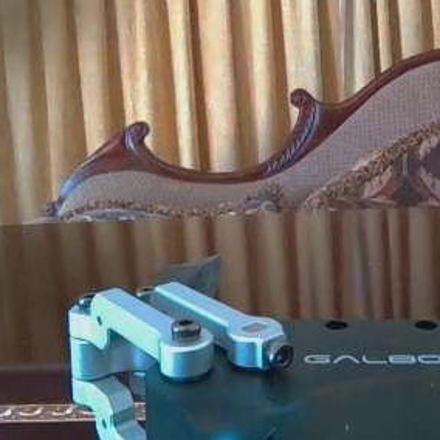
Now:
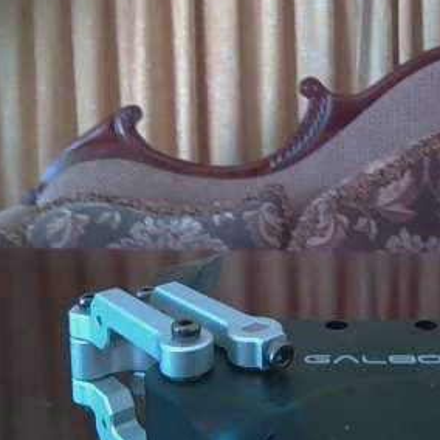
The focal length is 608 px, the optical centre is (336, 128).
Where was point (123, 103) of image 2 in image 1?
[128, 121]
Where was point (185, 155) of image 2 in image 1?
[188, 165]
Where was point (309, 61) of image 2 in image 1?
[297, 74]
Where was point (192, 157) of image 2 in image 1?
[195, 166]
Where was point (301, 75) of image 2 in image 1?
[291, 87]
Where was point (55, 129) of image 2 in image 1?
[65, 149]
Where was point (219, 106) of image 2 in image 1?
[217, 120]
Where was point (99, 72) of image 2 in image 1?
[105, 94]
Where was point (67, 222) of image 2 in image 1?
hidden
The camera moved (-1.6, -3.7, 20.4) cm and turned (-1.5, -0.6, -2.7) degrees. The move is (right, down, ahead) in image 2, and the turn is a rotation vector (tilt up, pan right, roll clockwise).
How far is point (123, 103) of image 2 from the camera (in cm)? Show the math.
In image 1: (128, 121)
Lens distortion: small
Corrected for the turn = (128, 121) rotated by (1.5, 0.6, 2.7) degrees = (136, 96)
Disparity in x = 136 - 123 = 13 px
Pixels from centre = 136 - 336 = -200 px
Depth = (focal length * move right - pixels from centre * move ahead) / disparity = (608 * (-1.6) - (-200) * 20.4) / 13 = (-972.8 - (-4080)) / 13 = 3107.2 / 13 = 239.0 cm
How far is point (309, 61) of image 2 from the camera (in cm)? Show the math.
In image 1: (297, 74)
Lens distortion: small
Corrected for the turn = (297, 74) rotated by (1.5, 0.6, 2.7) degrees = (306, 56)
Disparity in y = 56 - 61 = -5 px, too small to triangulate
Depth by eye ≈ 229.6 cm
